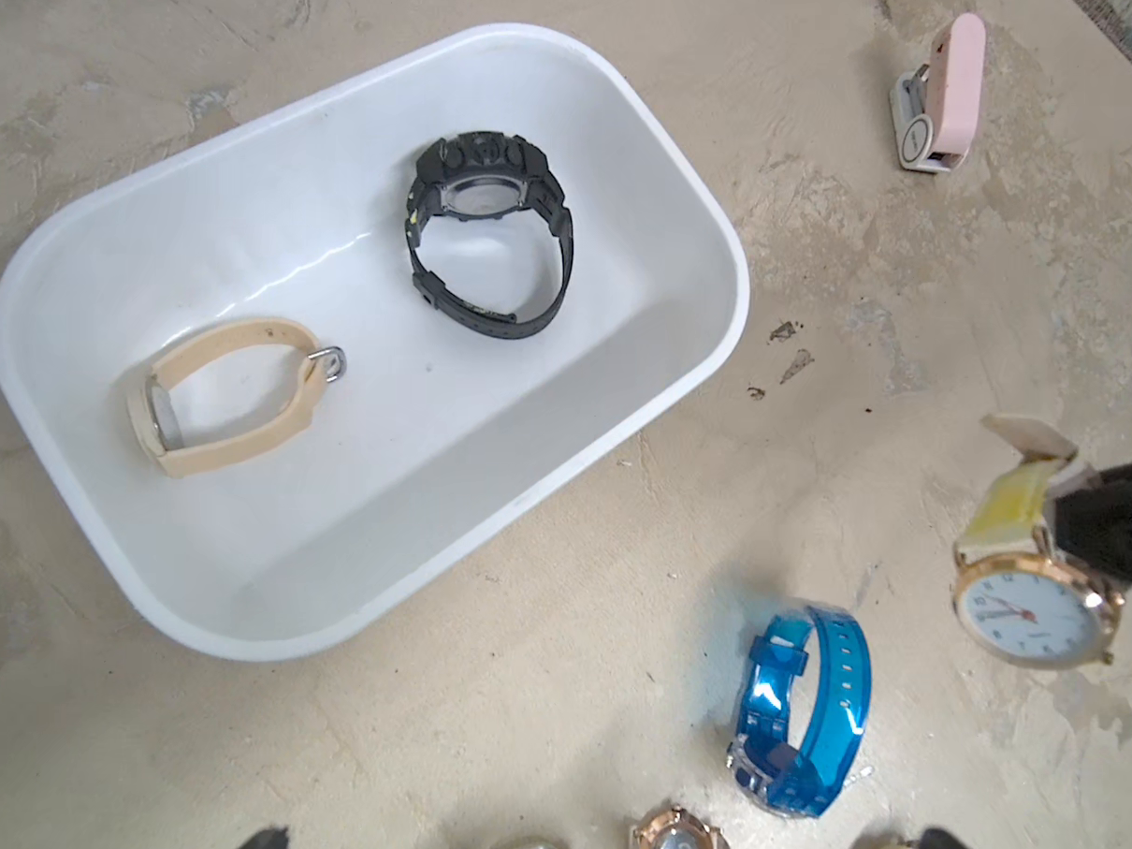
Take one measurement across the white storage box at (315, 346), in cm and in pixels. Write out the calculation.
Physical size ≈ 24.8 cm
Endpoints: (73, 516), (650, 112)
Size in the image = sqrt((650 - 73)^2 + (516 - 112)^2) = 704 px
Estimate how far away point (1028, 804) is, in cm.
28.6
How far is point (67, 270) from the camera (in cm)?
20.9
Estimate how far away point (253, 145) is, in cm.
22.5
